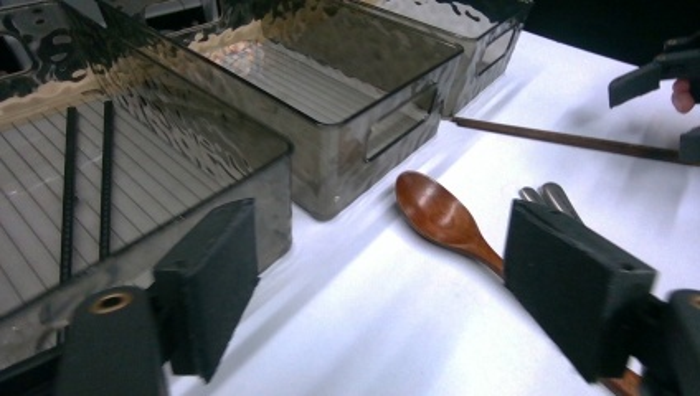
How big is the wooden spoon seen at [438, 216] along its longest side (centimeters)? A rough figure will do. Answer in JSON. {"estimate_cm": 9}
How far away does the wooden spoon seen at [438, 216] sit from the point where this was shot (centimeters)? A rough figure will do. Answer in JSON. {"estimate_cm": 23}
